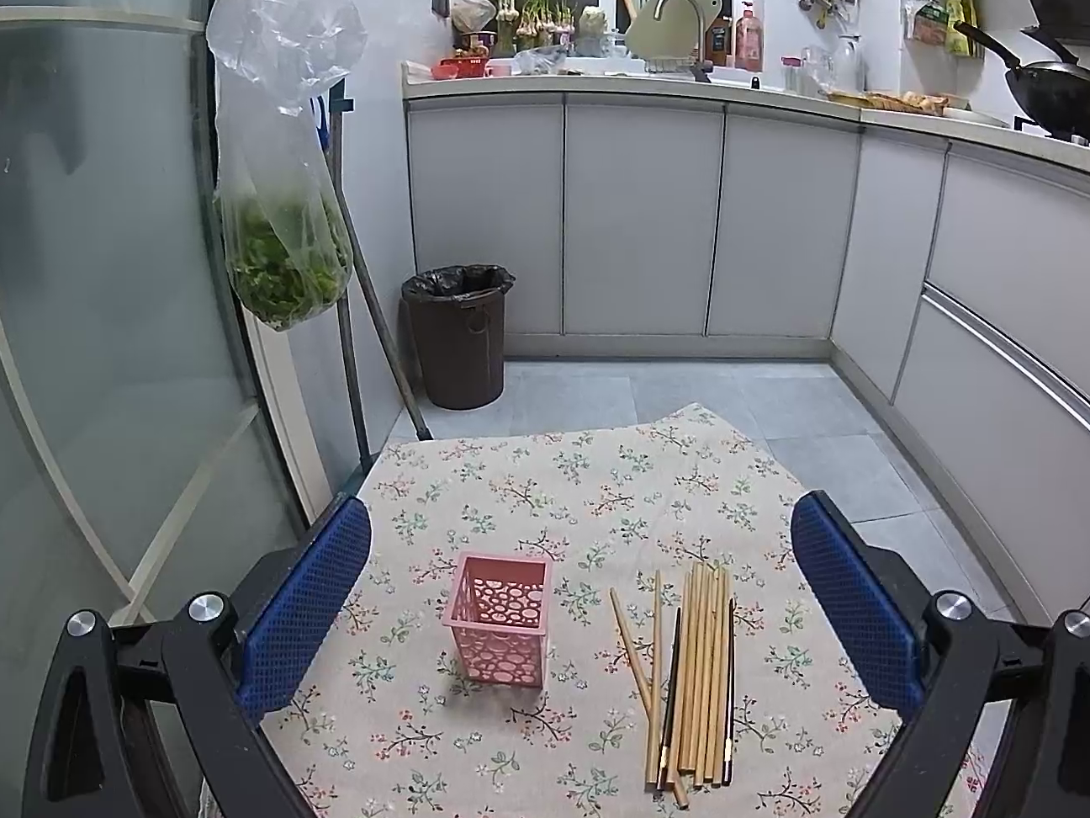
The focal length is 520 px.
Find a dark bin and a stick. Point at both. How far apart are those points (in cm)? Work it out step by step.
Dark bin: pixel (455, 304), depth ≈ 112.5 cm
Stick: pixel (656, 665), depth ≈ 39.9 cm
Difference in the image plane ≈ 52.3 cm
Depth difference = 112.5 - 39.9 = 72.6 cm
Distance = sqrt(difference in the image plane^2 + depth difference^2) = sqrt(52.3^2 + 72.6^2) = 89.5 cm
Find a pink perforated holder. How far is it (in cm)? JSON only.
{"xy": [497, 604], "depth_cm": 43.1}
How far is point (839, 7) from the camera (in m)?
1.448
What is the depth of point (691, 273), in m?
1.382
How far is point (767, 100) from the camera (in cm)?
115.1
